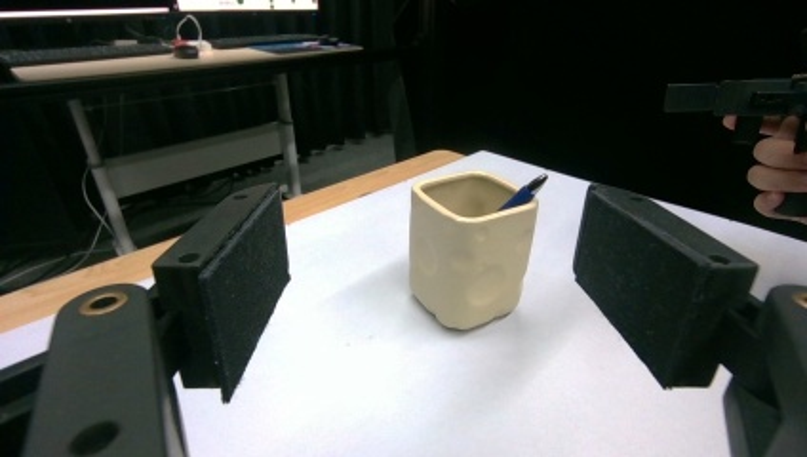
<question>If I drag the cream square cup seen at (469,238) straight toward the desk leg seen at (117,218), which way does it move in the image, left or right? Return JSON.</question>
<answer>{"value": "left"}</answer>
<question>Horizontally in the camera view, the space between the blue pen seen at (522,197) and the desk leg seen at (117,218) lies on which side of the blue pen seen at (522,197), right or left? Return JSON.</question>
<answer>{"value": "left"}</answer>
